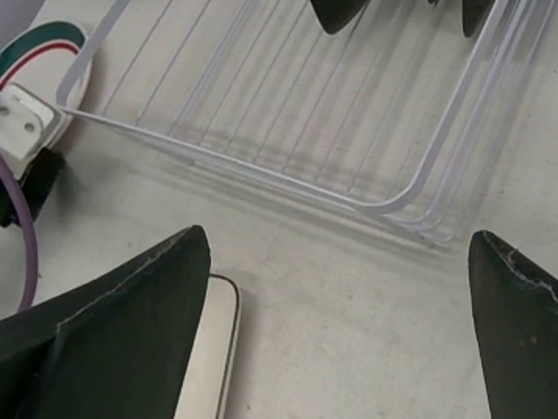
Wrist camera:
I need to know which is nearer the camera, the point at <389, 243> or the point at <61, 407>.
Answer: The point at <61, 407>
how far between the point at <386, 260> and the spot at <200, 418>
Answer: About 161mm
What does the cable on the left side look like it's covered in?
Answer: Purple plastic or rubber
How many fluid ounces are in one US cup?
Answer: 8 fluid ounces
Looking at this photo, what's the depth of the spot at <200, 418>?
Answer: About 421mm
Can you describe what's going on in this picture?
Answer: A white wire rack rests on a pale, slightly speckled surface, with two dark gripper fingers reaching in from the bottom corners. On the left there is a round white item with green and red bands, next to a white plug-like piece, a black object and a purple cable. A white item with rounded corners and a dark rim is partly hidden behind the left finger.
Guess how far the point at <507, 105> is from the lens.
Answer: About 390mm
